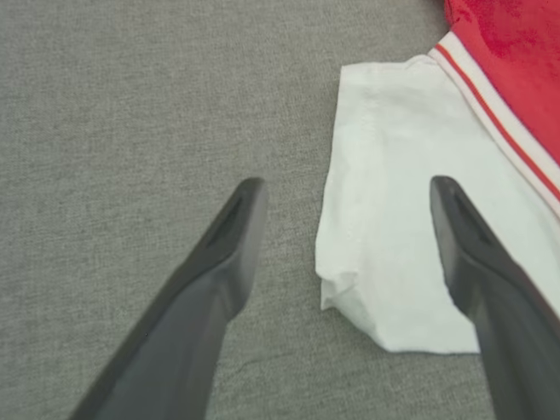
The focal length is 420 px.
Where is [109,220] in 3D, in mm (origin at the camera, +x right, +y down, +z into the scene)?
(-66, 3, 172)

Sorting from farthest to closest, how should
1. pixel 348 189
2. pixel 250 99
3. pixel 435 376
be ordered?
pixel 250 99 > pixel 348 189 > pixel 435 376

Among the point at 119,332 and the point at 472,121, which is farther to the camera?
the point at 472,121

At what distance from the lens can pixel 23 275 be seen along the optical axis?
165mm

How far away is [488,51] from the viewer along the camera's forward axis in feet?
0.621

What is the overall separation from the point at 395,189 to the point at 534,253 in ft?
0.201

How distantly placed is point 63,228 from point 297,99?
110 mm

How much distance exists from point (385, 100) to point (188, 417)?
0.148 m

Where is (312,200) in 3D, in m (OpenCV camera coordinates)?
(0.014, -0.004, 0.173)

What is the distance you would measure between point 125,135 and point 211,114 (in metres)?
0.038

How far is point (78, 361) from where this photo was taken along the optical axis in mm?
154

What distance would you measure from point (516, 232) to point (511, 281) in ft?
0.355

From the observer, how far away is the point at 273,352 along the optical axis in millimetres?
153

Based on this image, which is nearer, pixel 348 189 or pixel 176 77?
pixel 348 189

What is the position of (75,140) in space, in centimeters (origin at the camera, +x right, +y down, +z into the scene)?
(-8.7, -3.1, 18.7)

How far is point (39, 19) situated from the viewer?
0.221m

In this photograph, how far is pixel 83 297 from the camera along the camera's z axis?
0.161 meters

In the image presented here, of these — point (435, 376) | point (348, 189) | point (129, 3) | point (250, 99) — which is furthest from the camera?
point (129, 3)

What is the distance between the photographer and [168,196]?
6.91 inches

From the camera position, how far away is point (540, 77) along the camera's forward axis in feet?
0.610

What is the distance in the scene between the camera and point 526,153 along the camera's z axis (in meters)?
0.175

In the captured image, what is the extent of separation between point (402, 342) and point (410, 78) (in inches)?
4.38

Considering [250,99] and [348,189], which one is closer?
[348,189]
